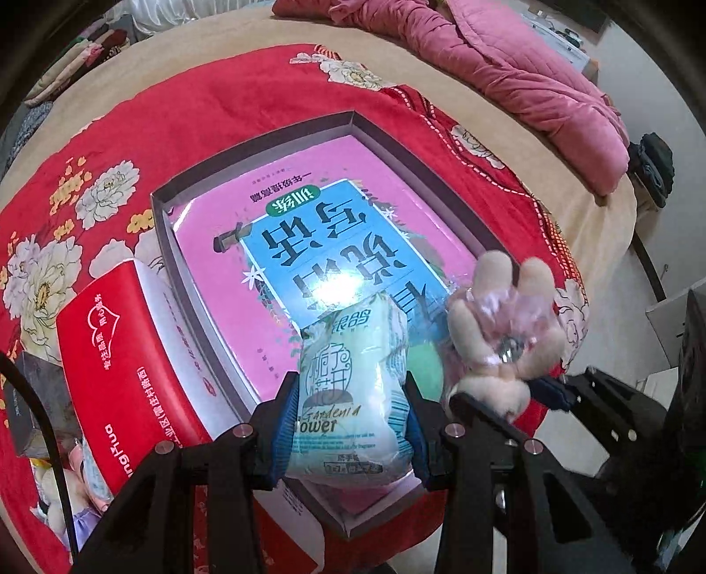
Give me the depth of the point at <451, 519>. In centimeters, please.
It's 4.4 cm away.

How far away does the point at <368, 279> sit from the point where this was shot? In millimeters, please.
Roughly 200 mm from the viewpoint.

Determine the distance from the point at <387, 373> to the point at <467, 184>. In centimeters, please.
I'd say 24.6 cm.

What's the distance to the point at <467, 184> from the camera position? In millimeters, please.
Looks like 247 mm.

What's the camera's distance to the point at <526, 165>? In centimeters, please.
30.6 cm from the camera.

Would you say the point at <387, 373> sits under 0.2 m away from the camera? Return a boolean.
true

